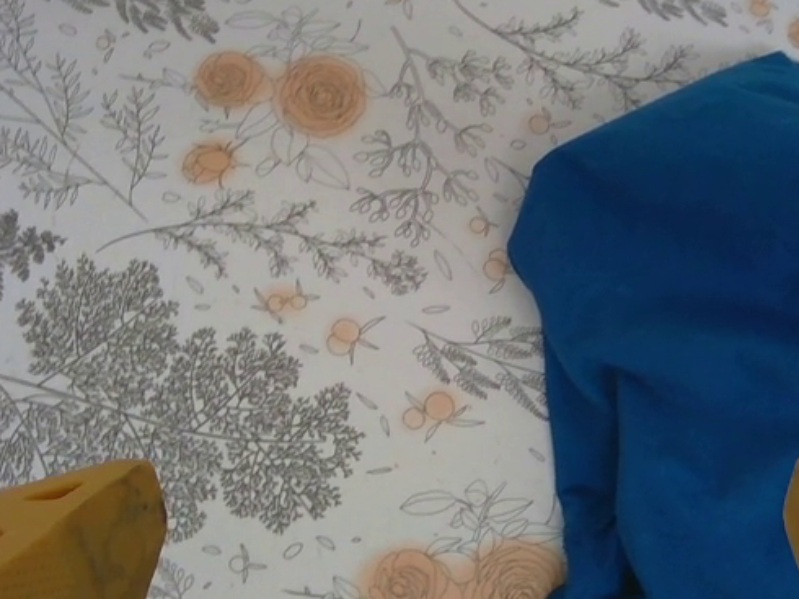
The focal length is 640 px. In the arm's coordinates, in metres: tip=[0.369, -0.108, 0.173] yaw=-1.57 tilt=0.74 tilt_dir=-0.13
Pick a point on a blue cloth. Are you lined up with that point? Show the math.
Blue cloth: at (752, 258)
Going straight down, the gripper lands at: (427, 460)
Gap right in the picture: about 0.113 m
Gap up in the picture: about 0.068 m
Picture right, in the arm's axes = (cos(yaw), sin(yaw)) = (cos(-1.57), sin(-1.57)) = (0.001, -1.000)
Picture up, in the arm's axes = (-sin(yaw), cos(yaw)) = (1.000, 0.001)
Move = gap right * picture right + gap up * picture up = 0.113 * (0.001, -1.000) + 0.068 * (1.000, 0.001) = (0.068, -0.113) m
Goal = tip + move = (0.369, -0.108) + (0.068, -0.113) = (0.437, -0.221) m
Distance to move = sqrt(0.068^2 + (-0.113)^2) = 0.132 m
Lined up (within 0.02 m)? 0.132 >= 0.02, so no
